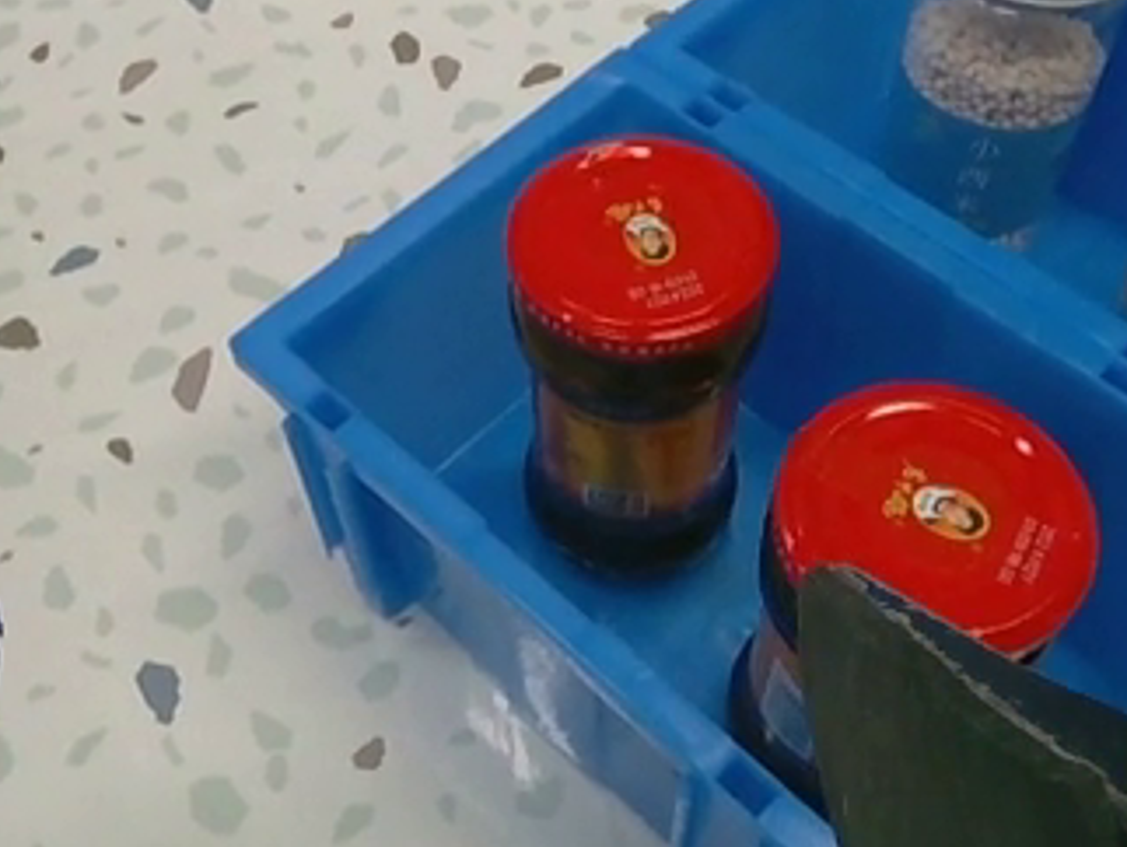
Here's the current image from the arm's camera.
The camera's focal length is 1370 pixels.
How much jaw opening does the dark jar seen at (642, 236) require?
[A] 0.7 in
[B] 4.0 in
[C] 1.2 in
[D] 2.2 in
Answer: [D] 2.2 in
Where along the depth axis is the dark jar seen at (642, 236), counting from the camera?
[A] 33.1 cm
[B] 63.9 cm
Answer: [A] 33.1 cm
